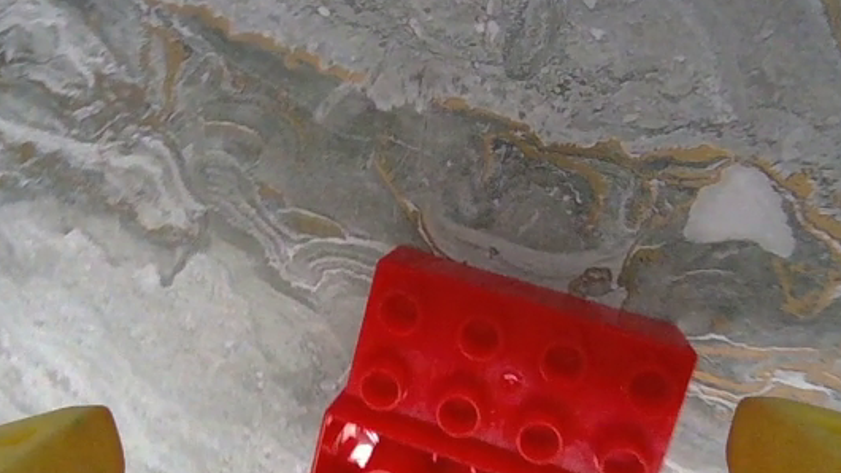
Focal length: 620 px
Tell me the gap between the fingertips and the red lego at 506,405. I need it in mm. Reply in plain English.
Straight-line range from the fingertips to the red lego at 506,405: 33 mm.
